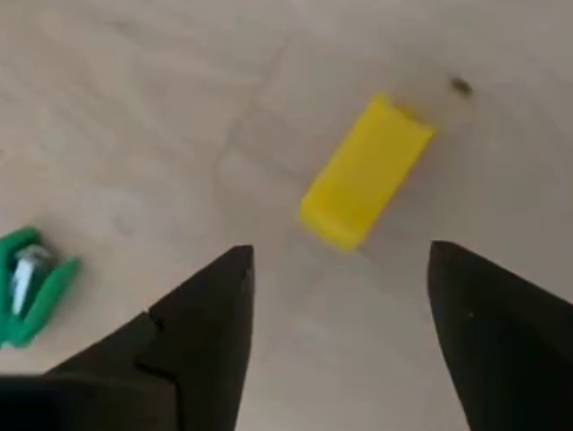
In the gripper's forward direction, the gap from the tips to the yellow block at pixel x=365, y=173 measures 0.026 m.
